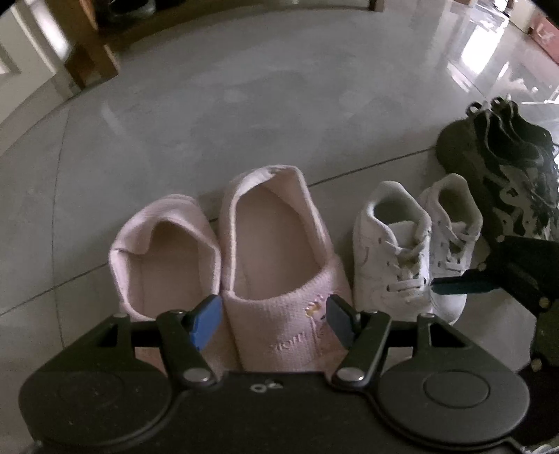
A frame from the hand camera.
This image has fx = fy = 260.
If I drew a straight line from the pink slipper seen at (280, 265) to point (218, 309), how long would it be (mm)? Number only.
115
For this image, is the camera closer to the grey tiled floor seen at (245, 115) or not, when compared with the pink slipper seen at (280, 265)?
no
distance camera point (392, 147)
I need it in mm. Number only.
281
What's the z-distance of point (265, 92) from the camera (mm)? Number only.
316
